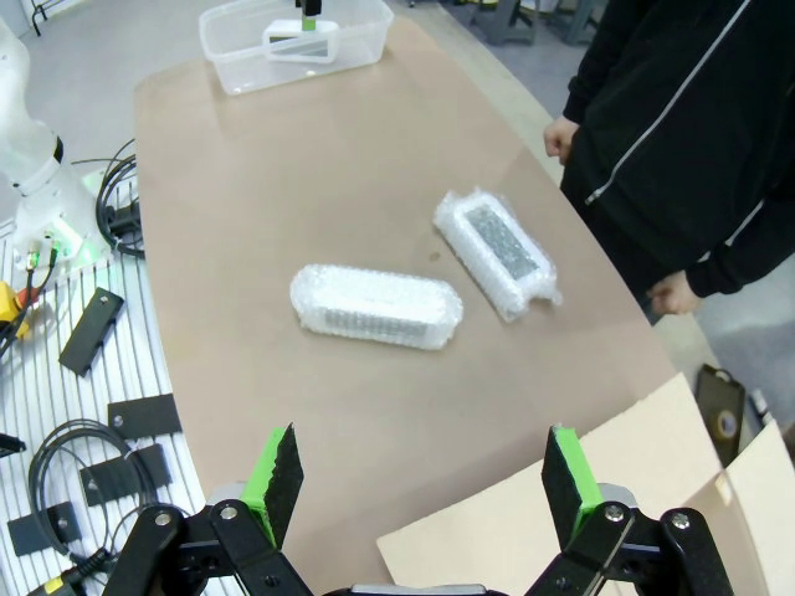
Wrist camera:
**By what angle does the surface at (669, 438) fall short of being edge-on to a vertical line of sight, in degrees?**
83

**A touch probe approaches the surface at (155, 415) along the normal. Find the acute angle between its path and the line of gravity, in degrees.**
5

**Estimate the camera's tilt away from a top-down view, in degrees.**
27

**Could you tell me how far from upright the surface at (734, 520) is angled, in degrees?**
7

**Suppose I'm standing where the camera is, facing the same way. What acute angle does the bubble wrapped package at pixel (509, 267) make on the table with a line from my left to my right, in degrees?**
59

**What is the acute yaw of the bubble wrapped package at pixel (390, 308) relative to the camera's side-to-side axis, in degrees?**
7

